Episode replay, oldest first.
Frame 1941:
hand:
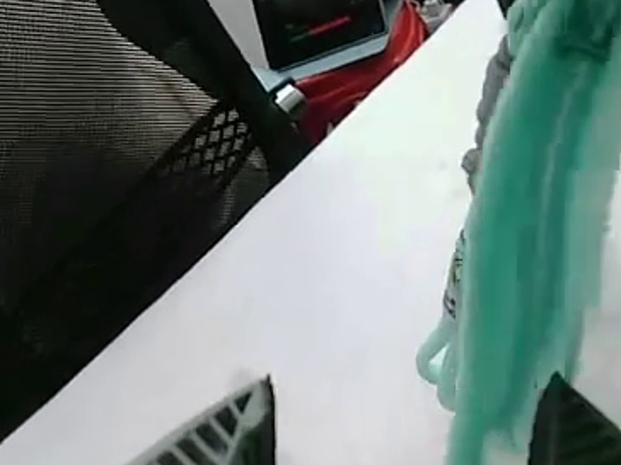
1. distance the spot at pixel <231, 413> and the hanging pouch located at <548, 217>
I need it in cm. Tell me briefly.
Roughly 6.6 centimetres.
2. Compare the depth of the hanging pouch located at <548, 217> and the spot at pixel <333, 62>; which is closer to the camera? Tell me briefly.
Going with the hanging pouch located at <548, 217>.
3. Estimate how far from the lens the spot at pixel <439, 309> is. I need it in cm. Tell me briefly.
Looks like 37.9 centimetres.
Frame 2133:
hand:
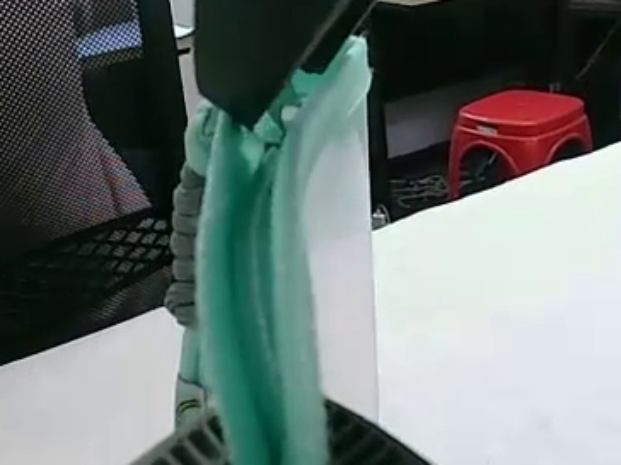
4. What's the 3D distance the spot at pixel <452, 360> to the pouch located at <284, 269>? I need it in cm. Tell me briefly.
31.3 centimetres
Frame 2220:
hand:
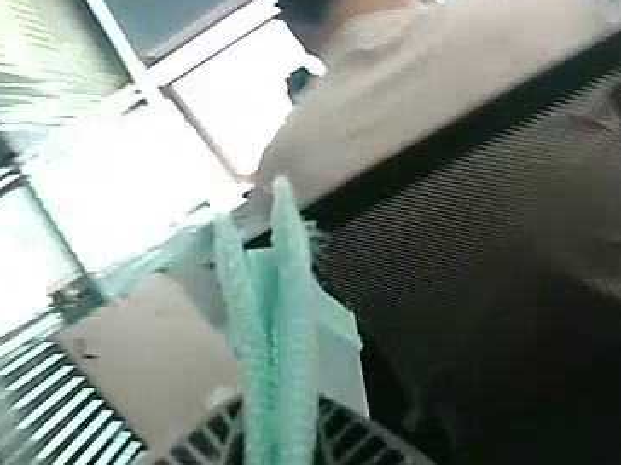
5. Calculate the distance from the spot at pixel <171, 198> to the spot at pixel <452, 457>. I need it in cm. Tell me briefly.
approx 116.2 centimetres
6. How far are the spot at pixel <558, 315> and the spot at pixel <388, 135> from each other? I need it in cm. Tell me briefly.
approx 25.2 centimetres
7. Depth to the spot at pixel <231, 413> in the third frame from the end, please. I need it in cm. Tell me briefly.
Estimated at 12.1 centimetres.
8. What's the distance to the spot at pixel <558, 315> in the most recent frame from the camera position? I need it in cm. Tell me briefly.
Estimated at 71.9 centimetres.
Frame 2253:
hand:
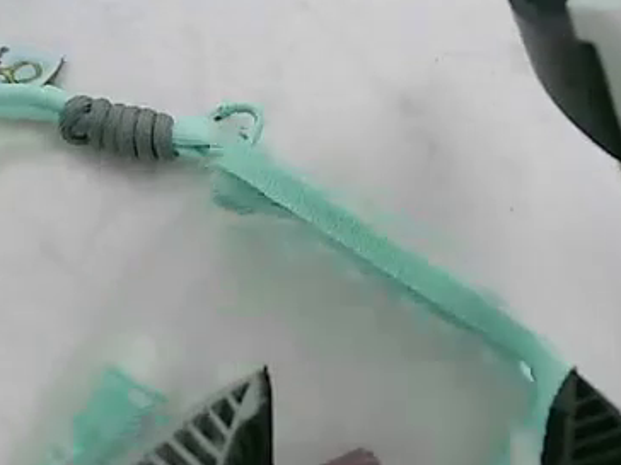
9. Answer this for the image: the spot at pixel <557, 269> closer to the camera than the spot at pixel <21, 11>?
Yes.
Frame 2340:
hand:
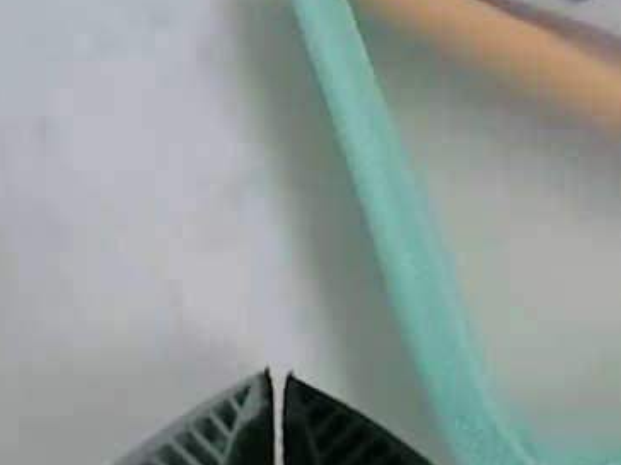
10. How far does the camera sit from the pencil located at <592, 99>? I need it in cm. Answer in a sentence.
The pencil located at <592, 99> sits about 15.6 centimetres away.
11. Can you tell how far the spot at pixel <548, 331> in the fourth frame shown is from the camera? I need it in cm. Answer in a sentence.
It's about 23.0 centimetres away.
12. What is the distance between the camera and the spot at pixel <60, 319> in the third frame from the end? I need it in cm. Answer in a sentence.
I'd say 120.1 centimetres.
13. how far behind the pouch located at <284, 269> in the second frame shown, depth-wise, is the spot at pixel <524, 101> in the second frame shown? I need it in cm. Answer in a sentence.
It's 189.9 centimetres farther away.
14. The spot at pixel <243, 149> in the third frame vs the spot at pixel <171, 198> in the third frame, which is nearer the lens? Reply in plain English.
Should be the spot at pixel <171, 198> in the third frame.
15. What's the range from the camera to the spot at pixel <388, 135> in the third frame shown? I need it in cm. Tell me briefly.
80.8 centimetres, roughly.
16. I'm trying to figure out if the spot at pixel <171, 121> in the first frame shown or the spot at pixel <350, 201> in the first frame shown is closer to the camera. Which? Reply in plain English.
Should be the spot at pixel <350, 201> in the first frame shown.
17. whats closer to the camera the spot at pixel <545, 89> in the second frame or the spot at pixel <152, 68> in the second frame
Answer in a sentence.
That would be the spot at pixel <152, 68> in the second frame.
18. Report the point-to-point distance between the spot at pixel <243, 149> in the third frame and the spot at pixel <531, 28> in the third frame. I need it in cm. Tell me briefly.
Just about 144.6 centimetres.
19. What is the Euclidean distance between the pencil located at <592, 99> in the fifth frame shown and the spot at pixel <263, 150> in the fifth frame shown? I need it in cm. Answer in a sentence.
They're about 6.9 centimetres apart.
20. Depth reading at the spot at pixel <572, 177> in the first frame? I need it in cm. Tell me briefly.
Roughly 13.6 centimetres from the viewpoint.
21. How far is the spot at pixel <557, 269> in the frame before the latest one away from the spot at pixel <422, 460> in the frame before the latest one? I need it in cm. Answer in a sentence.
That's roughly 7.2 centimetres.
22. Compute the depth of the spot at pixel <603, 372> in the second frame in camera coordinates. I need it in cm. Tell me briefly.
Close to 38.8 centimetres.
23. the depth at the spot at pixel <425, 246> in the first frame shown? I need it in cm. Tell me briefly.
41.8 centimetres, roughly.
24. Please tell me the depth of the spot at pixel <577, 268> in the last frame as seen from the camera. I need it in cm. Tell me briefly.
Maybe 15.2 centimetres.
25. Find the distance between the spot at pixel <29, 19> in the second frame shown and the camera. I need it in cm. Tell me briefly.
Approximately 65.0 centimetres.
